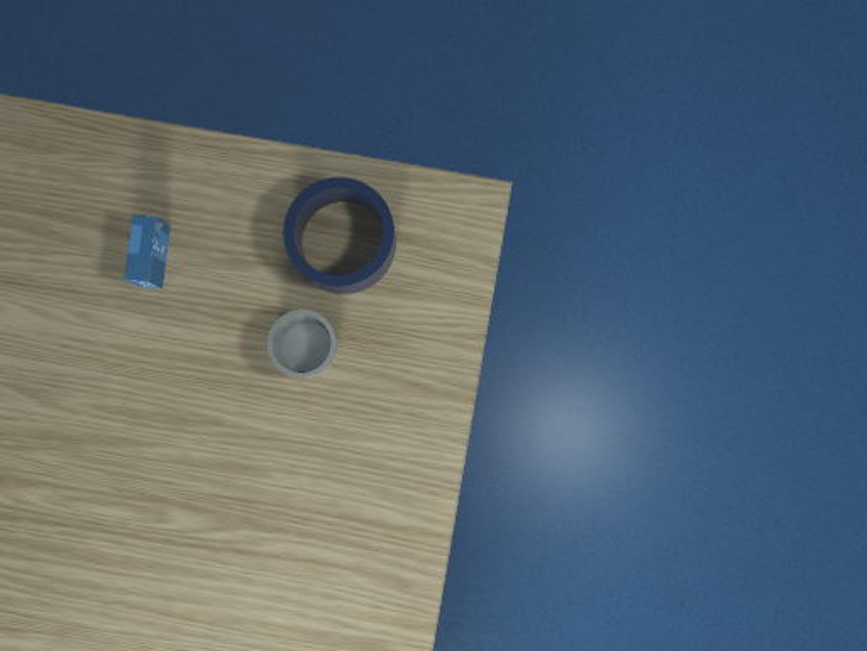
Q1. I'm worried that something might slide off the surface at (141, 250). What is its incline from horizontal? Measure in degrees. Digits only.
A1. 0

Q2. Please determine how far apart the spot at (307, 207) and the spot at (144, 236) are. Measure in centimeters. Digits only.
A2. 14.1

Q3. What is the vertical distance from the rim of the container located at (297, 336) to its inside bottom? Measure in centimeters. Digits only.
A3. 3.3

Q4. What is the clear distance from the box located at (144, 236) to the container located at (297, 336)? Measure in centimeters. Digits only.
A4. 11.3

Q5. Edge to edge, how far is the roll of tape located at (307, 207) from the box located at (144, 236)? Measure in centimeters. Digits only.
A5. 11.1

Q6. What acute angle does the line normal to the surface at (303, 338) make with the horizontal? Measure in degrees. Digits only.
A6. 90

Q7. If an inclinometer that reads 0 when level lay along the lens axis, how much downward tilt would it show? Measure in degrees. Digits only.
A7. 84

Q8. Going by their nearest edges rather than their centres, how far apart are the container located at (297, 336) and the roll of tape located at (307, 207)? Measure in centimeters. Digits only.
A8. 2.4

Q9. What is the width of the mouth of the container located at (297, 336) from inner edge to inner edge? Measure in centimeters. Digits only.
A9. 5.0

